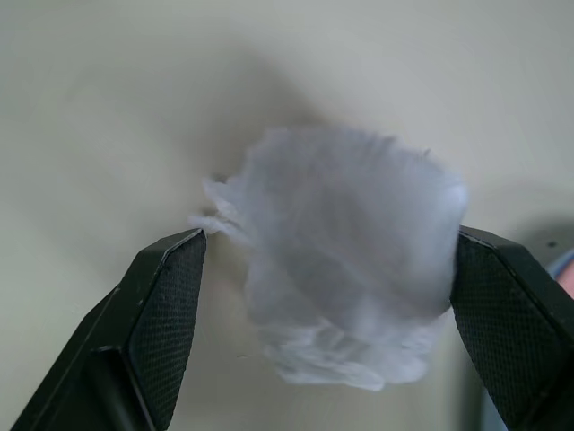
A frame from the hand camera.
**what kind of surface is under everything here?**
a plain, pale off-white surface

**Tell me how far it is between the crumpled white tissue wad at [345, 269] and the spot at pixel [287, 264].**
about 0.014m

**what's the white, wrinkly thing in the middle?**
it looks like a crumpled piece of tissue or thin paper.

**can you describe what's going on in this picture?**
two black gripper fingers with textured pads are on either side of a crumpled white wad that looks like tissue, over a plain pale surface. at the right edge, partly hidden by a finger, there's a bit of something bluish and pink. the picture is a little blurry and has soft shadows.

**How much distance separates the camera from the crumpled white tissue wad at [345, 269]?**
about 0.080m

**Can you tell how far the spot at pixel [263, 321] is from the camera?**
about 0.089m

**How far into the scene is the spot at pixel [160, 365], counting from the camera?**
about 0.067m

